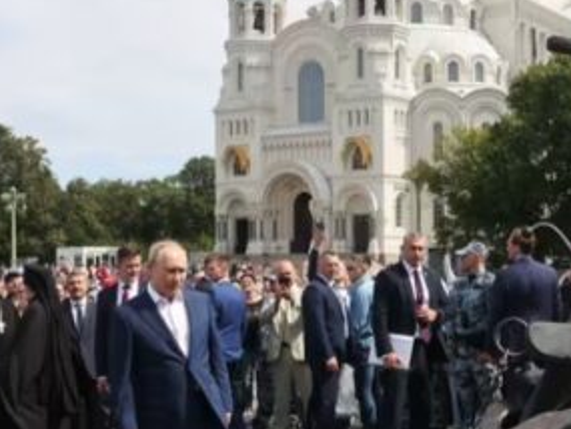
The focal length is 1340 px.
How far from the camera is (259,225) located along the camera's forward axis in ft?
234

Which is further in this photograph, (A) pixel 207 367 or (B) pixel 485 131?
(B) pixel 485 131

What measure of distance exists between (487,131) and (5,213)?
30.1 metres

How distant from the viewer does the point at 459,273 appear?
9.43m

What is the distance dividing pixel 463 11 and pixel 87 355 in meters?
62.3

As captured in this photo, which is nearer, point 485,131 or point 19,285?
point 19,285

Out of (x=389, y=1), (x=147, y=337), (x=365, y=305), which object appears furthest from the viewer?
(x=389, y=1)

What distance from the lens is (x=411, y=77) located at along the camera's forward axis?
68645 mm

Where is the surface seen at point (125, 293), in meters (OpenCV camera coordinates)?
(-1.07, 0.54, 9.23)

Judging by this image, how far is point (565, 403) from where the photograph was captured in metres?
5.59

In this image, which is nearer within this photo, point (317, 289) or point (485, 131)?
point (317, 289)

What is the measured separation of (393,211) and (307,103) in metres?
8.20

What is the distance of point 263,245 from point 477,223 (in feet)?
103

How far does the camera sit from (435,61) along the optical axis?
6884 cm

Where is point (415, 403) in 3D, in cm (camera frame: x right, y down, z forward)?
(92, 134, 943)

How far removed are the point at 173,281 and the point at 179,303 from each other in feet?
0.33

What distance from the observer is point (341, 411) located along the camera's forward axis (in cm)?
1002

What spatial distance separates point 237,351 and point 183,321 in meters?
4.15

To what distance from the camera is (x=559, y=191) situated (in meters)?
36.4

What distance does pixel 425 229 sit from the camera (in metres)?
68.5

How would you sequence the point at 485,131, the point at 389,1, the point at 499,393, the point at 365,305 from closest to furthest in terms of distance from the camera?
the point at 499,393, the point at 365,305, the point at 485,131, the point at 389,1

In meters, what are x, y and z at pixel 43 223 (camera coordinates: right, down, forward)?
(-12.08, 0.48, 69.26)

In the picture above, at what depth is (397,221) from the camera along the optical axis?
68212 millimetres
